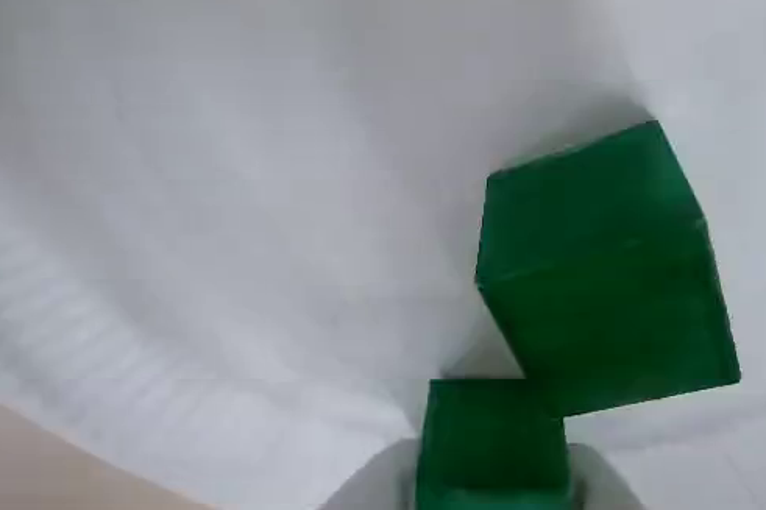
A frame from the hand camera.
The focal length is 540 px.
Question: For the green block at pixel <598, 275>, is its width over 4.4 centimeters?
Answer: No.

